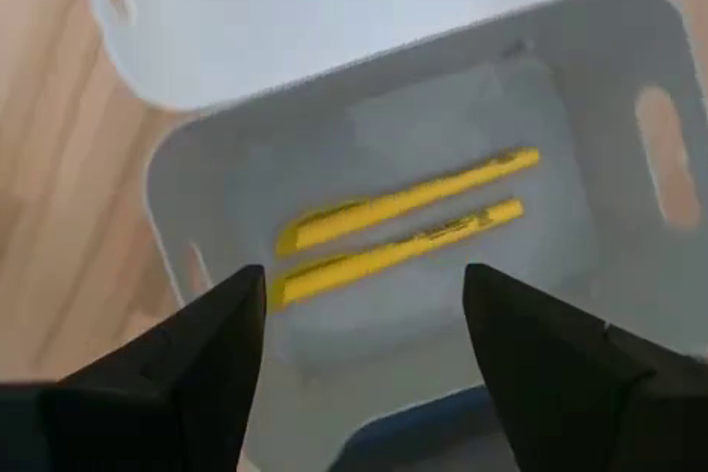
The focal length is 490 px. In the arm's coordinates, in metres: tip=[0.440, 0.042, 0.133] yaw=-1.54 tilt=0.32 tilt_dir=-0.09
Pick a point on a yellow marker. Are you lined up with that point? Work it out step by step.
Yellow marker: at (323, 225)
Spot straight below the gripper: (337, 236)
Gap right in the picture ≈ -0.007 m
Gap up in the picture ≈ 0.006 m
Picture right, in the arm's axes = (cos(yaw), sin(yaw)) = (cos(-1.54), sin(-1.54)) = (0.031, -1.000)
Picture up, in the arm's axes = (-sin(yaw), cos(yaw)) = (1.000, 0.031)
Move = gap right × picture right + gap up × picture up = -0.007 × (0.031, -1.000) + 0.006 × (1.000, 0.031) = (0.006, 0.007) m
New position = tip + move = (0.440, 0.042) + (0.006, 0.007) = (0.446, 0.049) m
Length of the move = √(0.006² + 0.007²) = 0.009 m
Lined up (within 0.02 m)? 0.009 < 0.02, so yes
